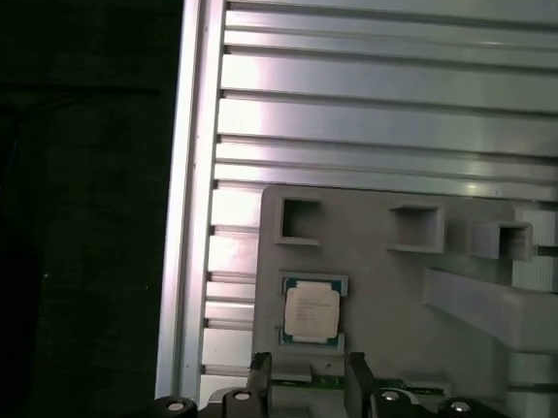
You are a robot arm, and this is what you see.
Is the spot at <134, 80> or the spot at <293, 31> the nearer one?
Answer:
The spot at <293, 31>
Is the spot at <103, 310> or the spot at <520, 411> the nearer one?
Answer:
The spot at <520, 411>
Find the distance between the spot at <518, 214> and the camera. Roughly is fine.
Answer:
33 cm
